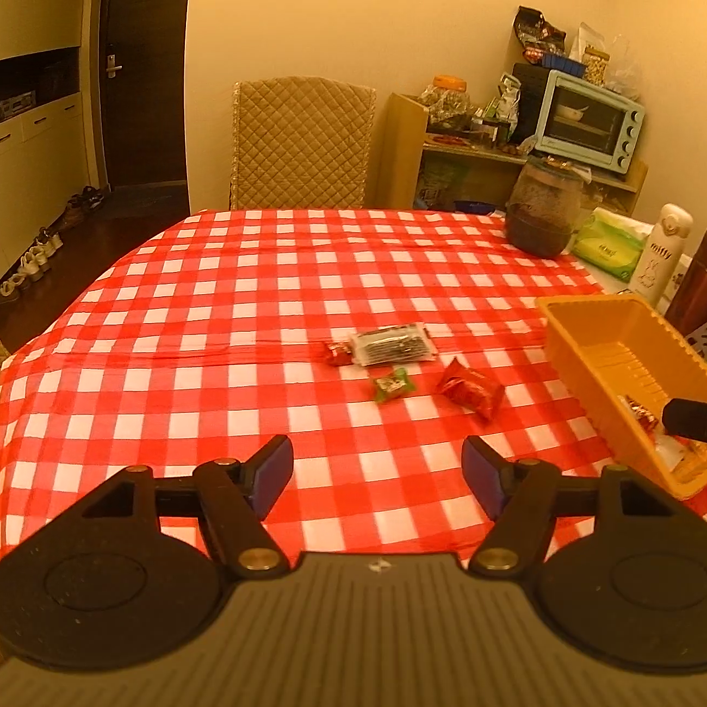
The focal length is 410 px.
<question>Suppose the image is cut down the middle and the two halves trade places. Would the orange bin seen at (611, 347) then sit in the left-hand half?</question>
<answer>yes</answer>
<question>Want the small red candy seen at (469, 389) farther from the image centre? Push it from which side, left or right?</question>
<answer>left</answer>
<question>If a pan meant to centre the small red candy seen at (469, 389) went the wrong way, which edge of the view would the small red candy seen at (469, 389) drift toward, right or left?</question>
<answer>right</answer>
